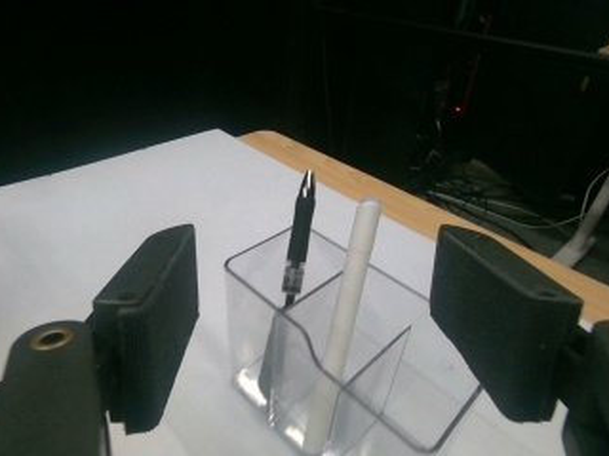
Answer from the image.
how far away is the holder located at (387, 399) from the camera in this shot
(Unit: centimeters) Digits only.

25.0

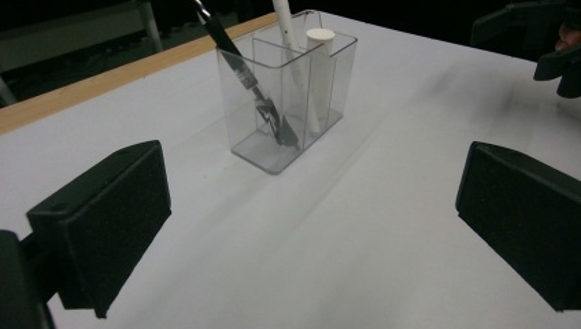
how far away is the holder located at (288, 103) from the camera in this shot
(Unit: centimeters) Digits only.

22.9

